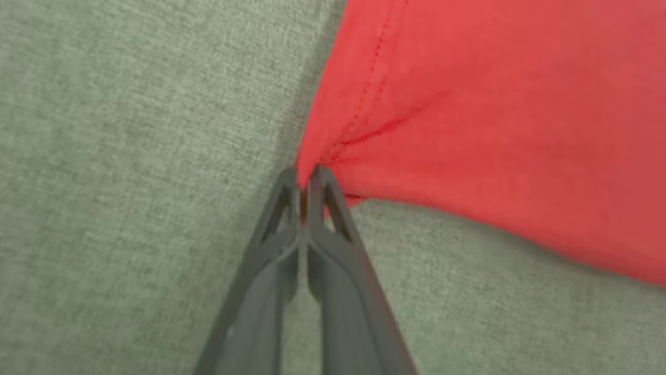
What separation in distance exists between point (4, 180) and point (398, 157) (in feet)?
0.30

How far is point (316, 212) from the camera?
87 mm

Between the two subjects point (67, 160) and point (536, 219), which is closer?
point (67, 160)

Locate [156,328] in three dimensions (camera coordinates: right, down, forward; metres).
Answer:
(-0.038, 0.030, 0.089)

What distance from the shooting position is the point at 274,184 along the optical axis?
9.0cm

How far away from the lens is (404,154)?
0.11 metres

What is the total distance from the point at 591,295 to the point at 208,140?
0.416 ft

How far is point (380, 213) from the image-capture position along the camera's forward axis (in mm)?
110

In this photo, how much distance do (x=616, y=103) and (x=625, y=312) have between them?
0.07 metres

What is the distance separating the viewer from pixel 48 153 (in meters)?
0.08

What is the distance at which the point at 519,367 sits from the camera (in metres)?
0.13

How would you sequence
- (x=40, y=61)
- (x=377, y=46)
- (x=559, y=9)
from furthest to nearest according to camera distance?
1. (x=559, y=9)
2. (x=377, y=46)
3. (x=40, y=61)

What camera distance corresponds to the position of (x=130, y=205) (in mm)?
86

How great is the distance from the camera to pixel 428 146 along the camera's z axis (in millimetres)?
118

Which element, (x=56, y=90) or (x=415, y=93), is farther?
(x=415, y=93)

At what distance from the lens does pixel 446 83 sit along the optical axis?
0.12 meters

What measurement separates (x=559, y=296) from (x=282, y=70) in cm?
10.7

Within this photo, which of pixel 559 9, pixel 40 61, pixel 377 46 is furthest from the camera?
pixel 559 9

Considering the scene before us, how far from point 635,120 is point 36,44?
19.0 cm

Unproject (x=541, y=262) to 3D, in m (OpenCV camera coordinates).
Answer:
(0.062, 0.022, 0.131)

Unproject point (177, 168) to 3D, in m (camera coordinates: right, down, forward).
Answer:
(-0.035, -0.004, 0.090)

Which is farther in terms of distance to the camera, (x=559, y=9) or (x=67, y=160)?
(x=559, y=9)

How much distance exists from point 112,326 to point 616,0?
0.20 metres
